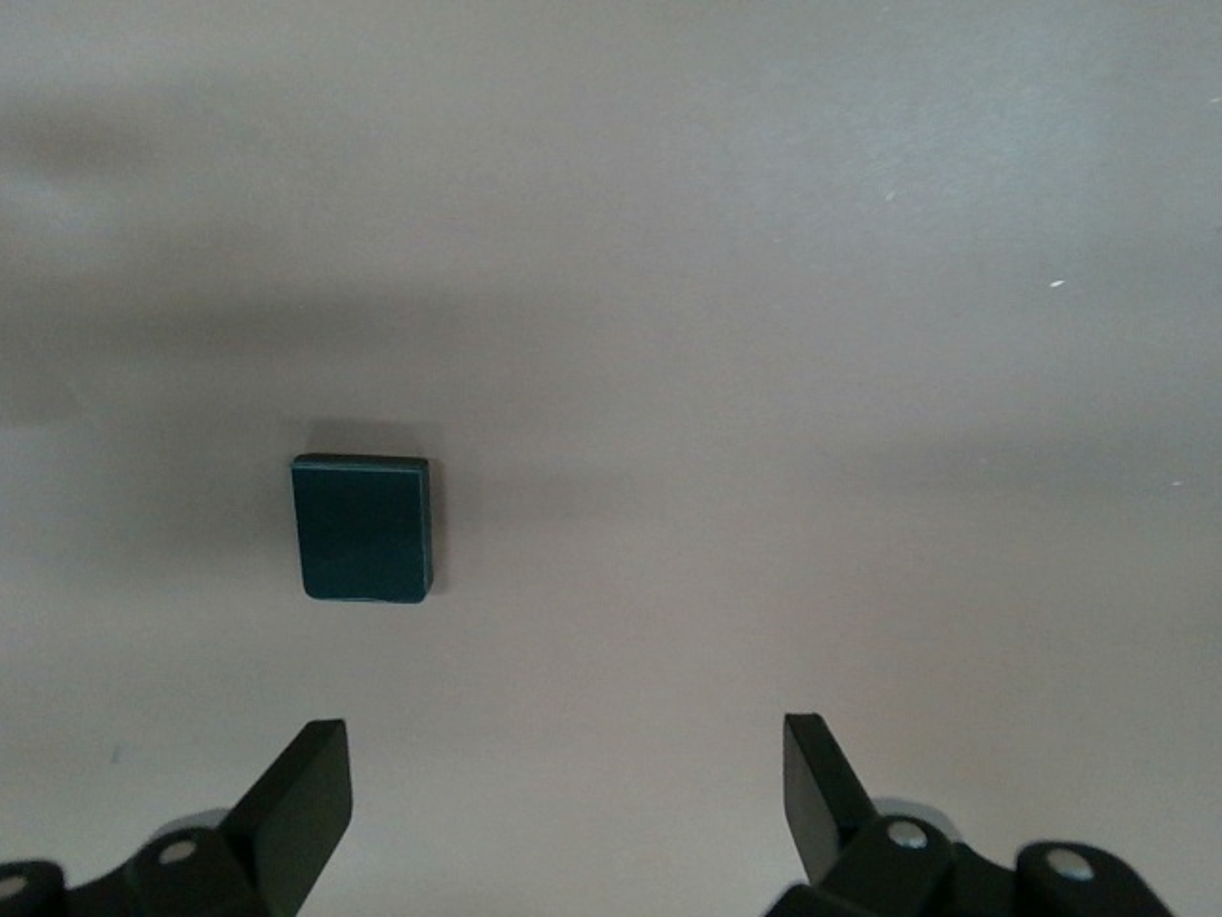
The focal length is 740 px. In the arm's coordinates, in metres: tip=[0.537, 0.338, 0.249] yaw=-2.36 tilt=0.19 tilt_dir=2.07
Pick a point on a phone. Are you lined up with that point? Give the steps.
Phone: pixel (361, 528)
Where the gripper would land: (614, 437)
Gap right in the picture ≈ -0.138 m
Gap up in the picture ≈ -0.046 m
Picture right, in the arm's axes = (cos(yaw), sin(yaw)) = (cos(-2.36), sin(-2.36)) = (-0.710, -0.704)
Picture up, in the arm's axes = (-sin(yaw), cos(yaw)) = (0.704, -0.710)
Move = gap right × picture right + gap up × picture up = -0.138 × (-0.710, -0.704) + (-0.046) × (0.704, -0.710) = (0.066, 0.130) m
Target = tip + move = (0.537, 0.338) + (0.066, 0.130) = (0.603, 0.468) m
Distance to move = √(0.066² + 0.130²) = 0.146 m
Lined up (within 0.02 m)? 0.146 ≥ 0.02, so no
